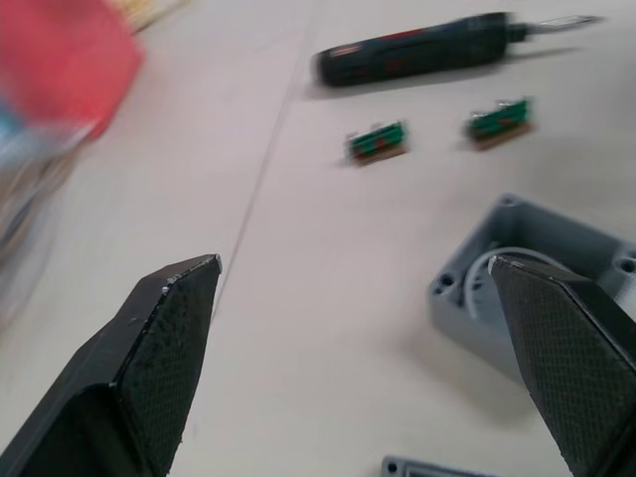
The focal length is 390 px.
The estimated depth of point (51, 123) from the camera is 40.2 cm.
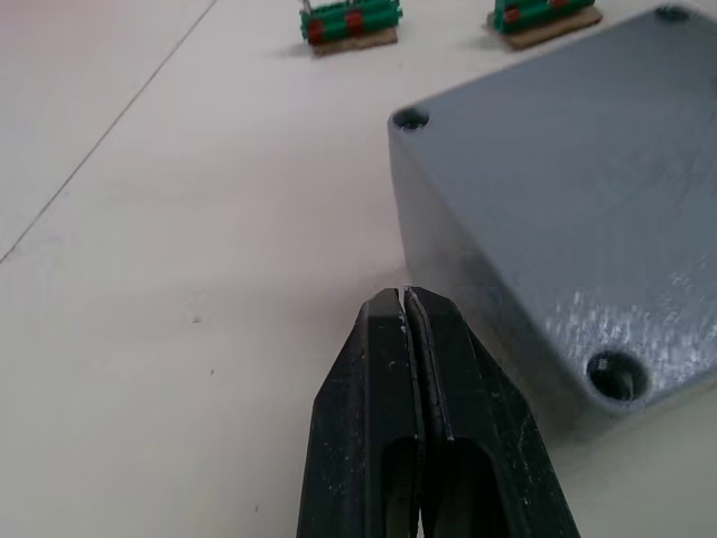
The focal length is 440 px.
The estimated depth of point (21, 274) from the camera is 17.7 cm.
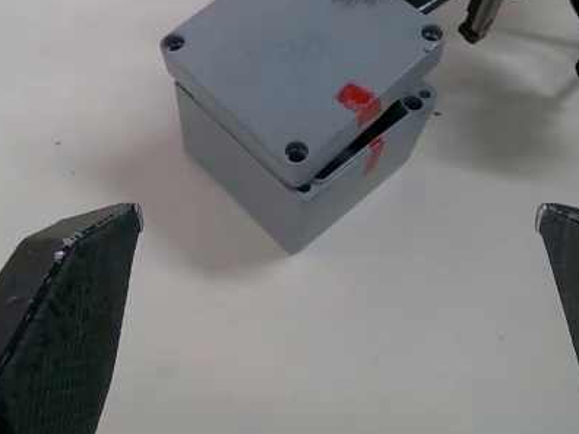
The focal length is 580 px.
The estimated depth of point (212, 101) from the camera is 19.1 cm.
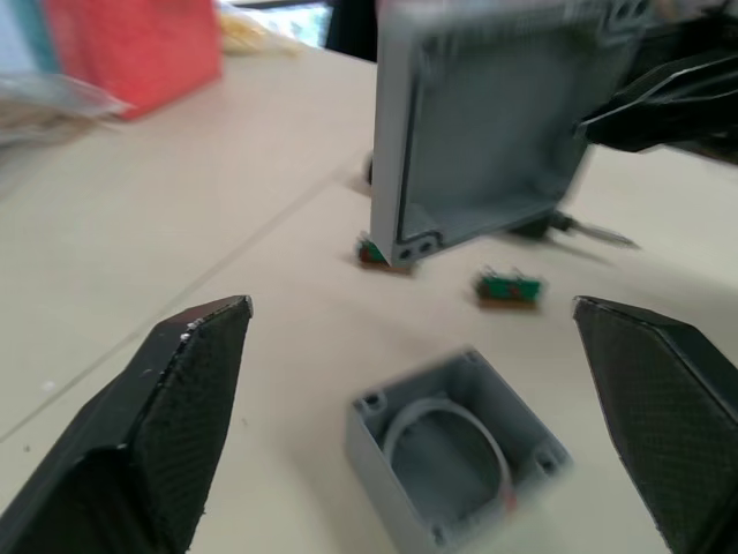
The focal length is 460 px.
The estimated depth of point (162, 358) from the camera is 6.6 cm.
